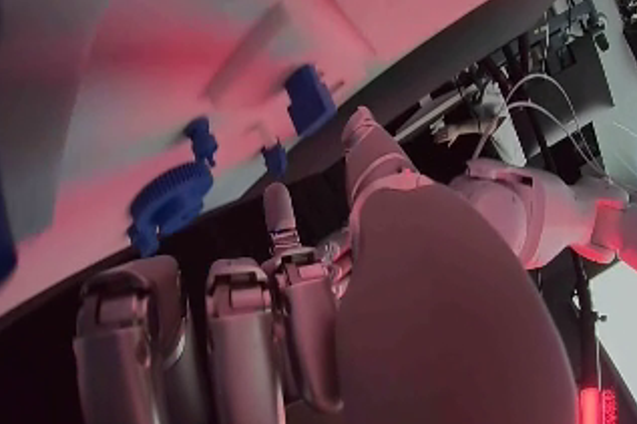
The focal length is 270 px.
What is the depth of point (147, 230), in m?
0.156
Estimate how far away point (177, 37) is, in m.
0.068
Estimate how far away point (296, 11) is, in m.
0.093
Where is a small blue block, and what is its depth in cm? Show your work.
Pixel: (310, 103)
Opposite edges: (291, 107), (327, 89)
Span in pixels = √((327 − 291)² + (107 − 89)²) = 40 px
True span ≈ 2.0 cm
Distance = focal length × true span / span in pixels = 270 × 2.0 / 40 = 13.5 cm
